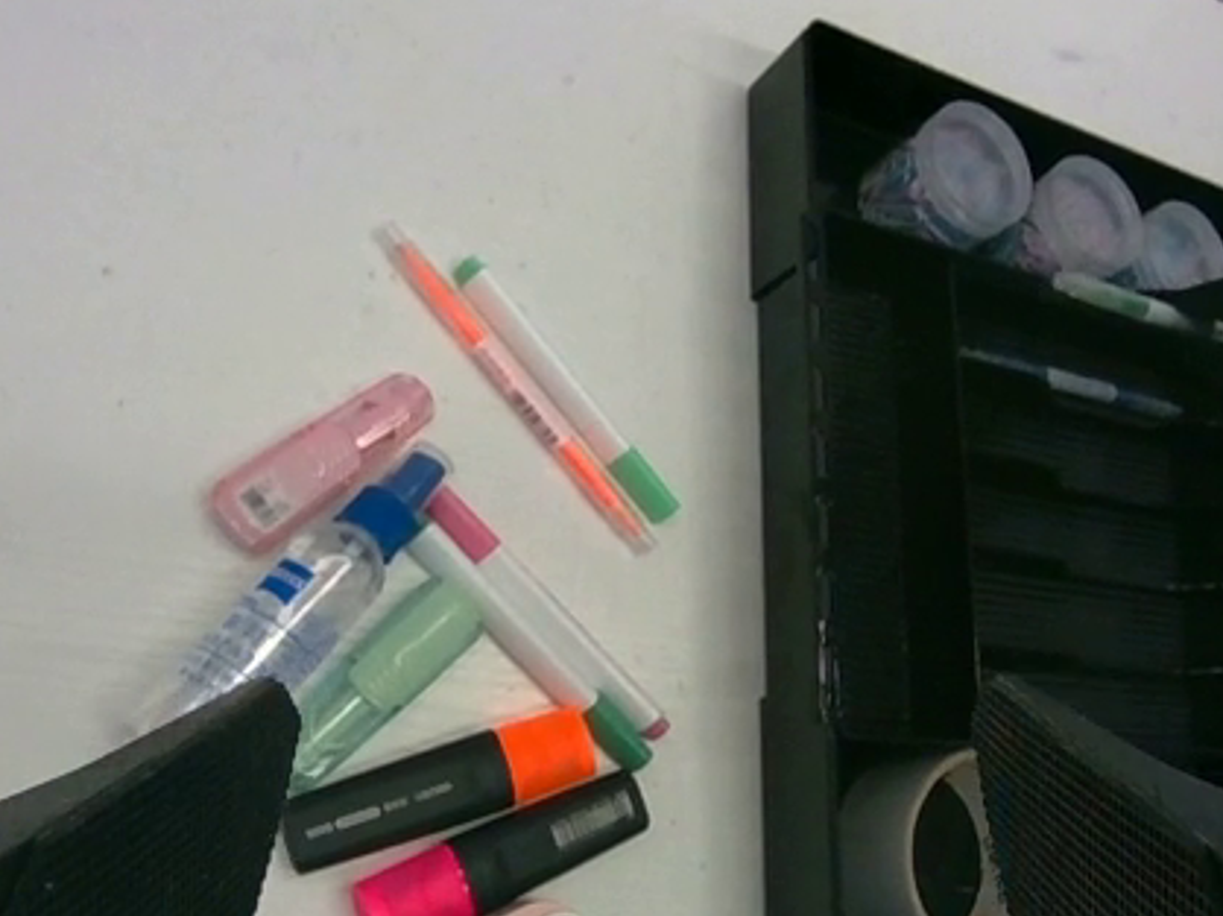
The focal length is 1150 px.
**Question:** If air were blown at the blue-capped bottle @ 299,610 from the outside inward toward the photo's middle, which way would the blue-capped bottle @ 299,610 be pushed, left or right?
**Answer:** right

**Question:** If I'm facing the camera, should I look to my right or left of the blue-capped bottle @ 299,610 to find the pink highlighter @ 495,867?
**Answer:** left

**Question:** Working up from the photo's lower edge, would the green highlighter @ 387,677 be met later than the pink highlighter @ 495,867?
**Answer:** yes

